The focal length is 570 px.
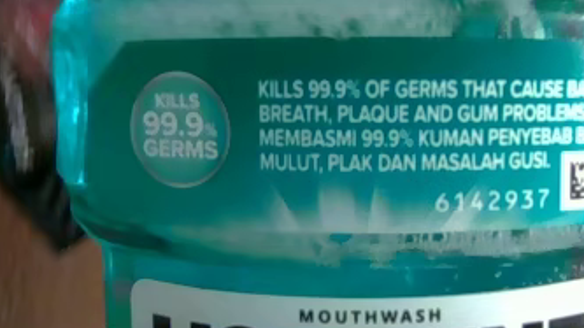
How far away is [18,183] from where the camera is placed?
0.172 m

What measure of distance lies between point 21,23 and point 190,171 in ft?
0.414

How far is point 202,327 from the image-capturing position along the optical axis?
0.211 ft

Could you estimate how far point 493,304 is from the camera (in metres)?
0.059

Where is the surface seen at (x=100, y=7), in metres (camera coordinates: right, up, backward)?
(-0.021, 0.017, -0.065)

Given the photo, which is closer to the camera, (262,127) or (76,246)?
(262,127)

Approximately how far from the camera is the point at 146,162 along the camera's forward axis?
0.211ft

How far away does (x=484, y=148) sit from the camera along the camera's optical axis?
0.185ft

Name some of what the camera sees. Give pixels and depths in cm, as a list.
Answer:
- teal Listerine mouthwash bottle (369, 169): 5.8 cm

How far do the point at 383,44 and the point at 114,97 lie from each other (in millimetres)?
30

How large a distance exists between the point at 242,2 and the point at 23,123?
0.130 metres

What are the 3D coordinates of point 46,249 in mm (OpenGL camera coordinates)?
(-71, -25, -178)

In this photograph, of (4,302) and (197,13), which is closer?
(197,13)

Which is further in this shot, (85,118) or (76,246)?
(76,246)

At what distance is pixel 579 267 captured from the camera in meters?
0.060

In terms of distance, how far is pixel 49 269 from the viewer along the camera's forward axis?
0.588 feet

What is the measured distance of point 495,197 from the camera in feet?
0.187
